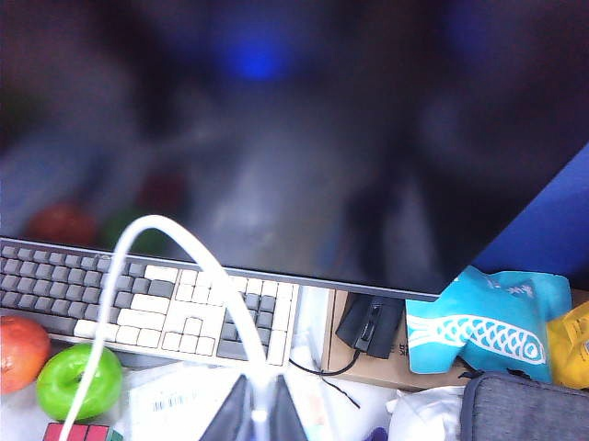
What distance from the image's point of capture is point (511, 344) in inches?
19.34

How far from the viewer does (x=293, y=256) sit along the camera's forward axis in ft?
1.156

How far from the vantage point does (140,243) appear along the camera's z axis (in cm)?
35.8

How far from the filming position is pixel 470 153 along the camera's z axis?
9.16 inches

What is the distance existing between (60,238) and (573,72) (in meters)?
0.380

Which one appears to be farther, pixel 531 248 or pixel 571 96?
pixel 531 248

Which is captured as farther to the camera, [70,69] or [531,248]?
[531,248]

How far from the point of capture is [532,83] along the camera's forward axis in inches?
7.54

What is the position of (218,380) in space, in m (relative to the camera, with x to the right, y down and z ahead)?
(-0.094, 0.188, 0.488)

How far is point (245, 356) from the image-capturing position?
477 mm

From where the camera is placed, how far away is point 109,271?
509 mm

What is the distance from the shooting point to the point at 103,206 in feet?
1.022

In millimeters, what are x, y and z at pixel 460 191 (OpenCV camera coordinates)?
(100, -17, 260)

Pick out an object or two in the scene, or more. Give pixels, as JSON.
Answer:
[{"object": "thin white Type-C charging cable", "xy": [180, 233]}]

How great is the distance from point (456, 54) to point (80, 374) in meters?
0.443

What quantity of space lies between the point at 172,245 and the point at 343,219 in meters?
0.153

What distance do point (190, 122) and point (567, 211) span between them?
0.425m

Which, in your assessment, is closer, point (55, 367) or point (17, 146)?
point (17, 146)
